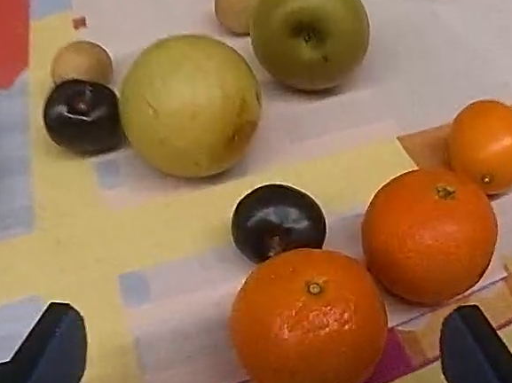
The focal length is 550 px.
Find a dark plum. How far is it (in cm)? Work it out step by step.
Location: (279, 222)
Edges: (232, 231), (321, 210)
Size in the image = √((321 - 232)² + (231 - 210)²) = 91 px
Physical size ≈ 2.7 cm
Distance from the camera = focal length · physical size / size in the image = 550 · 2.7 / 91 = 16.3 cm
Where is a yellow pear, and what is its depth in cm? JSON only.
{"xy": [190, 106], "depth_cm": 16.8}
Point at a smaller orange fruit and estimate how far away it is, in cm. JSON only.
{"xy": [489, 146], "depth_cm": 17.4}
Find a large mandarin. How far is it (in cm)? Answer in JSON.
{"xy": [310, 325], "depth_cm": 12.2}
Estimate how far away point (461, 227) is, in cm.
14.3
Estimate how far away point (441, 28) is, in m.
0.27
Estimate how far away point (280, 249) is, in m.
0.15
